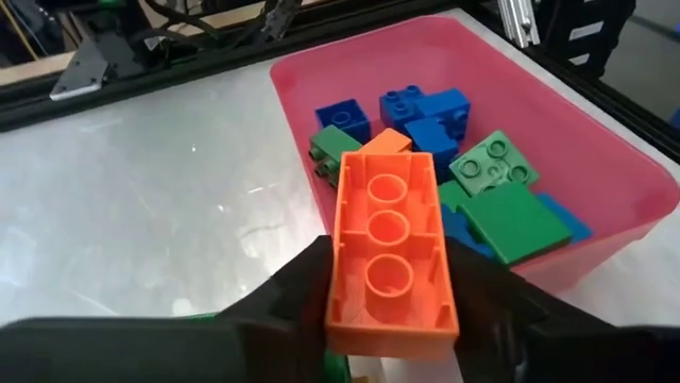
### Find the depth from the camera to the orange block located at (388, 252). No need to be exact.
Maybe 10 centimeters.

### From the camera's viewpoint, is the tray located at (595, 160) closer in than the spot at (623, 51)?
yep

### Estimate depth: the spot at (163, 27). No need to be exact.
That's 36 centimeters.

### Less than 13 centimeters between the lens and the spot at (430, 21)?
nope

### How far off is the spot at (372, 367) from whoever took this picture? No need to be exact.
16 centimeters.

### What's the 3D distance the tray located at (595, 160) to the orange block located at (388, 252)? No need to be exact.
The distance is about 12 centimeters.

